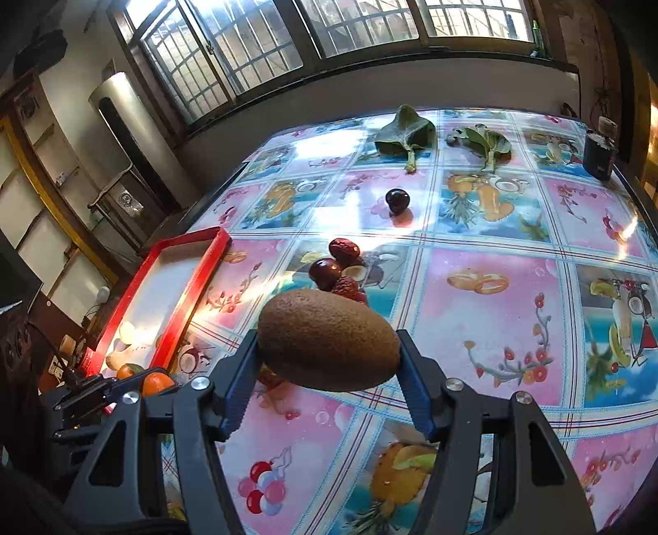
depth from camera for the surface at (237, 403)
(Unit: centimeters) 7.6 cm
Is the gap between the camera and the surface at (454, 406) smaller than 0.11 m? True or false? true
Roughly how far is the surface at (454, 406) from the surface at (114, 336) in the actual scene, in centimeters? 45.6 cm
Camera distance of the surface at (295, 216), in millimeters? 323 mm
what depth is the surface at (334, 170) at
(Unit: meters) 0.379 m
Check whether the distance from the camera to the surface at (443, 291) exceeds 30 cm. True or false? false
